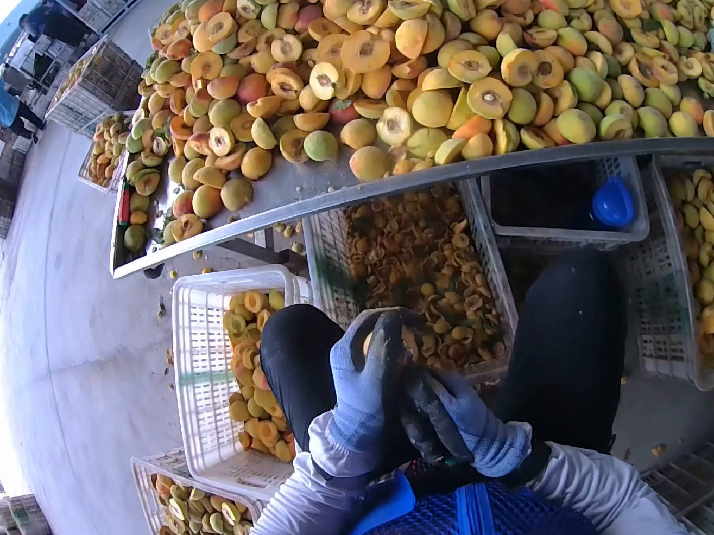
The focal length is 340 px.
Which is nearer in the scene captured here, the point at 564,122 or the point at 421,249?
the point at 564,122

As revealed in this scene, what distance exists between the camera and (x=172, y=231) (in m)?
0.578

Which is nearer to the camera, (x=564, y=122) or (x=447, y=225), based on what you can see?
(x=564, y=122)

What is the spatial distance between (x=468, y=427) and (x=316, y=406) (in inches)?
9.55

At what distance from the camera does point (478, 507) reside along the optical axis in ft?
0.668

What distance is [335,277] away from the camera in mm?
731

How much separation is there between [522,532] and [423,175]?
1.399 ft

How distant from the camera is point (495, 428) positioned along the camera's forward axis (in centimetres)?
25.6

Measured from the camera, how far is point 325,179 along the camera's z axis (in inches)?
21.33

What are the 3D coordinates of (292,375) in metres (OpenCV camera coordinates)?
(-0.092, 0.147, 0.440)

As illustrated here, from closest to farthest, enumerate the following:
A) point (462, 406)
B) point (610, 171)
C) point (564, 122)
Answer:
point (462, 406) → point (564, 122) → point (610, 171)

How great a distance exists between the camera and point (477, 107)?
401mm

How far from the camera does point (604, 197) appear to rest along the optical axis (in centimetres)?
51.8

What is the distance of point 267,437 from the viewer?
84.6 cm

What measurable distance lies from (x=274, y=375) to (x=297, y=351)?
0.168 feet

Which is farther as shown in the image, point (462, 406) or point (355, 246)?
point (355, 246)

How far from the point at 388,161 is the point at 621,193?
0.455 meters

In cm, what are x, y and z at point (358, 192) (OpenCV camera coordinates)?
(0.1, -10.5, 46.2)

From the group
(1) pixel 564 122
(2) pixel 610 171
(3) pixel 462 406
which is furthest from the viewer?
(2) pixel 610 171

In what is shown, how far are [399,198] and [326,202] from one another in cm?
46.9

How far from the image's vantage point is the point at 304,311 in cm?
47.7

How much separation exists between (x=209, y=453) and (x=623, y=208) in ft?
3.818

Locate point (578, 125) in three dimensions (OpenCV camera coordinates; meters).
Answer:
(0.309, -0.210, 0.370)
